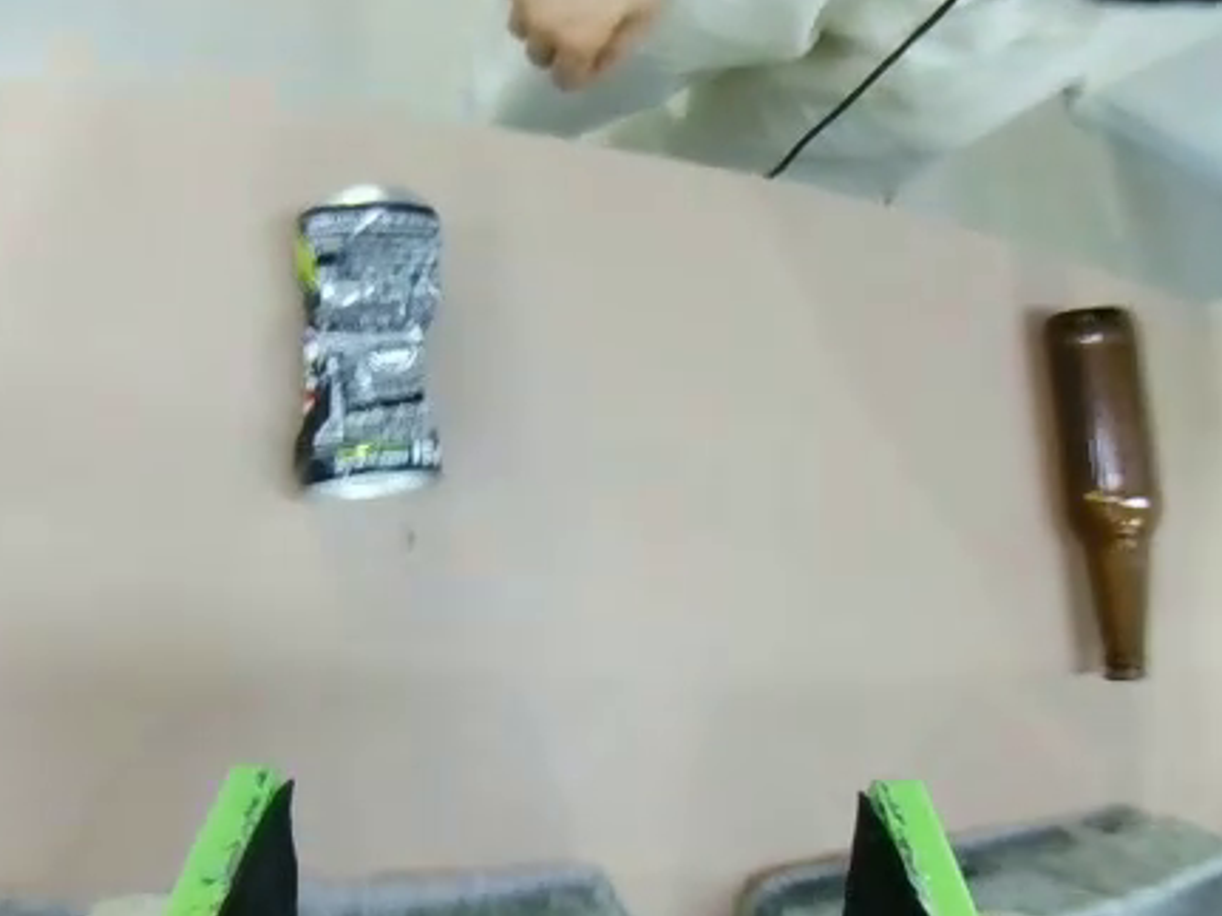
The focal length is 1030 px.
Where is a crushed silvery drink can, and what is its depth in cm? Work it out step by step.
Pixel: (367, 248)
Opposite edges: (304, 341), (423, 341)
Size in pixels = 423 − 304 = 119 px
Actual size ≈ 4.2 cm
Distance = focal length × actual size ÷ size in pixels = 1030 × 4.2 ÷ 119 = 36.4 cm
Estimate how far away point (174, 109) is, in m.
0.367
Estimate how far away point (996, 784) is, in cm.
47.8
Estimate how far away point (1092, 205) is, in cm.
181.1
